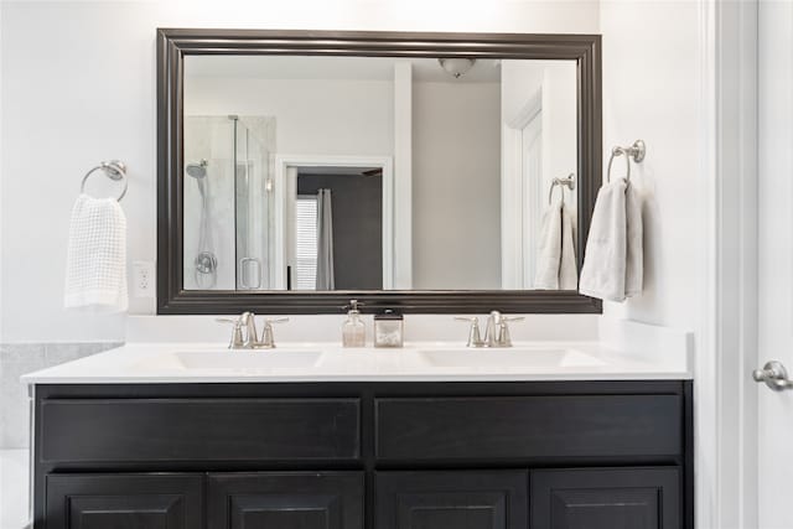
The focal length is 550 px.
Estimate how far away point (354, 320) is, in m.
1.73
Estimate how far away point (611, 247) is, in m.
1.54
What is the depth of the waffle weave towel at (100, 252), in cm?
165.0
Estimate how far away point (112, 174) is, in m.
1.77
